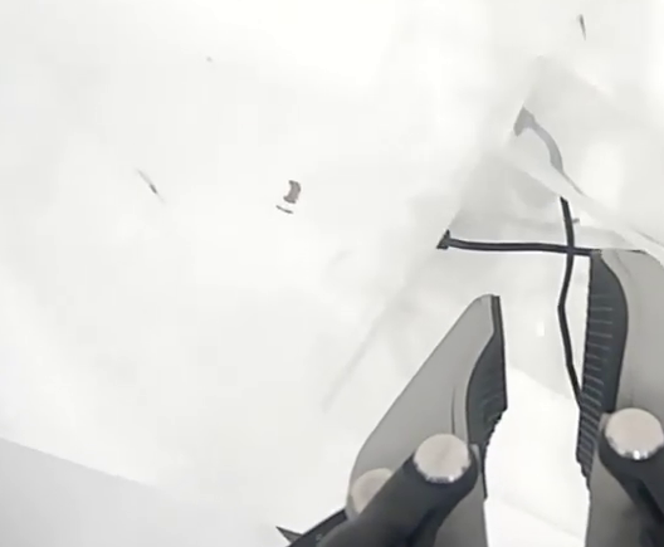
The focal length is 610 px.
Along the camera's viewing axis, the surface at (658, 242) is 13.2 centimetres out.
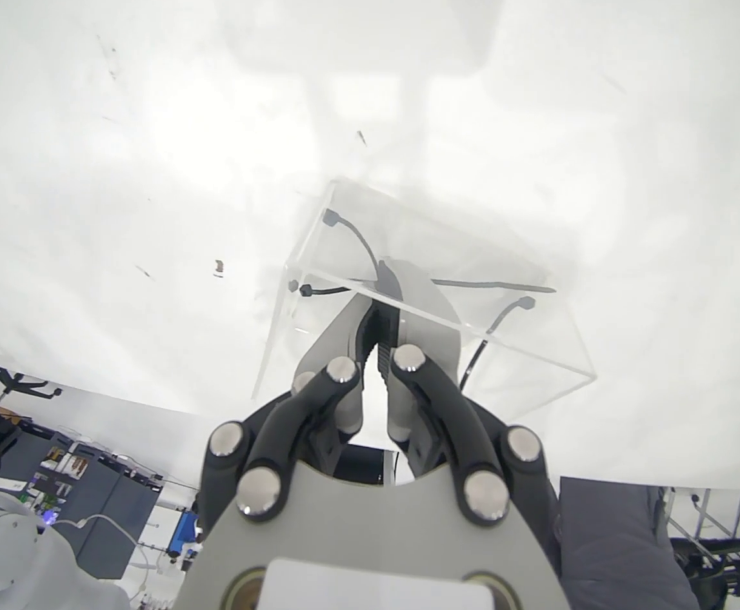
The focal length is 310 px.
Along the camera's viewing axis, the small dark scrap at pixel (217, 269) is 13.6 centimetres out.
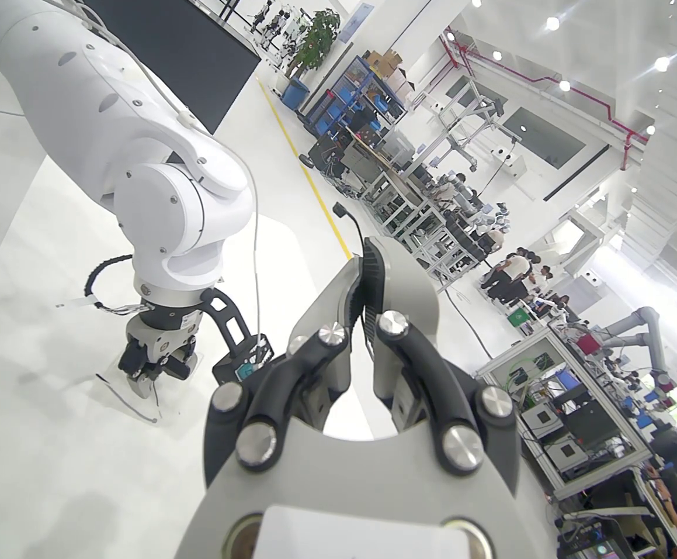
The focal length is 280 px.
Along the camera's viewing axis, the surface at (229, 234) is 27.6 centimetres out.
